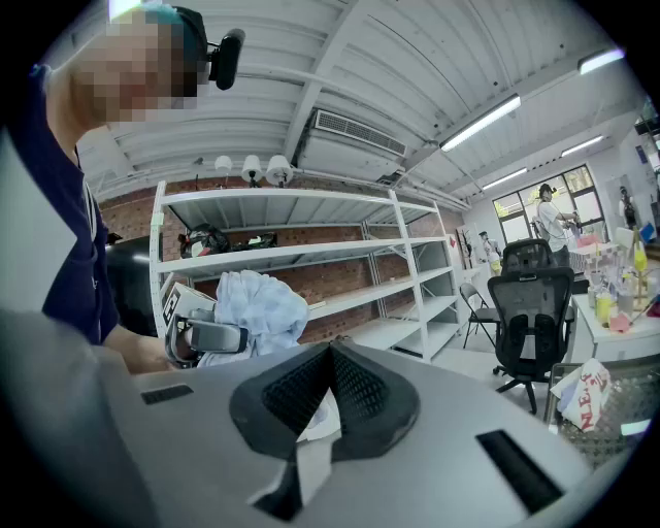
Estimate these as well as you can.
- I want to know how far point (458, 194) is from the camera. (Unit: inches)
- Point (458, 194) sits about 141.6 in away.
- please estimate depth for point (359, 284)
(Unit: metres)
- Roughly 1.878 m from the viewpoint.
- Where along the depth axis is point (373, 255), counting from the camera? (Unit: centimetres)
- 197.0 cm.
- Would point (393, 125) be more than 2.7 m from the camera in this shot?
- No
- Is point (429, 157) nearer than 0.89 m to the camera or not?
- No
